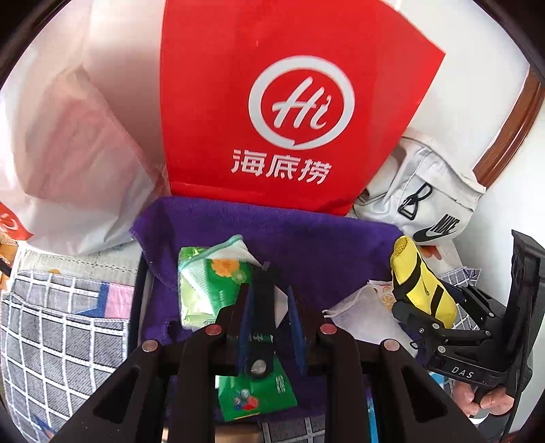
The black strap at (260, 323) is at a depth of 11.4 cm.
The green wet-wipe packet at (211, 286) is at a depth of 15.4 cm.
The white drawstring pouch at (361, 314) is at a depth of 18.4 cm.
